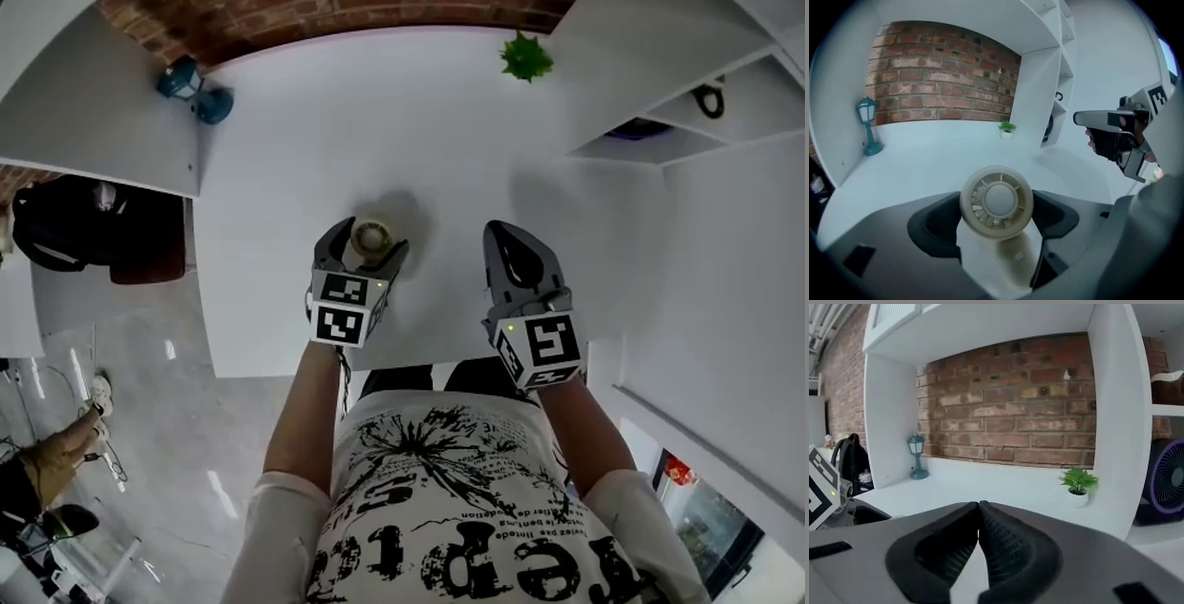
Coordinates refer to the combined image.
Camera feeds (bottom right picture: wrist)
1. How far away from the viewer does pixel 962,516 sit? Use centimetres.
9.2cm
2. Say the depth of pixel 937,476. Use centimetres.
61.8cm
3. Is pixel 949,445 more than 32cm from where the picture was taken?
Yes
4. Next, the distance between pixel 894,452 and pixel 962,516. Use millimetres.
580mm
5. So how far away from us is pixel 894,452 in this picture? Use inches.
20.2in
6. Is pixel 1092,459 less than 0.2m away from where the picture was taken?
No
